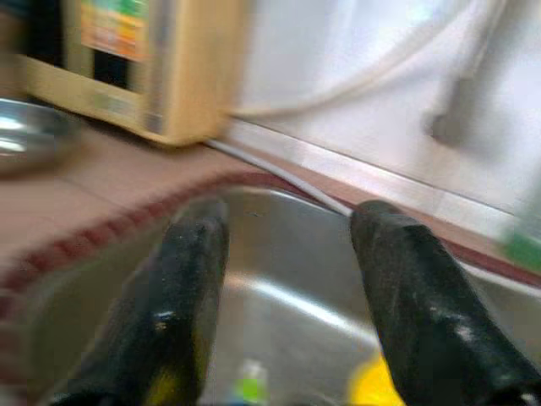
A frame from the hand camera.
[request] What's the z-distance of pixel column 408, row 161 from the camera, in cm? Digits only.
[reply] 43.1
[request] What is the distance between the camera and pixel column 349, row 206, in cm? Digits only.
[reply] 39.3
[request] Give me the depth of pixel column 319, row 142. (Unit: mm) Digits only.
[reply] 470
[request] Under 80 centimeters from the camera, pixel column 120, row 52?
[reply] Yes
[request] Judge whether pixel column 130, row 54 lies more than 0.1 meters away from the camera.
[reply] Yes
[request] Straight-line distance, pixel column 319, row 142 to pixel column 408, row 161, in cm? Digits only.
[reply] 12.1
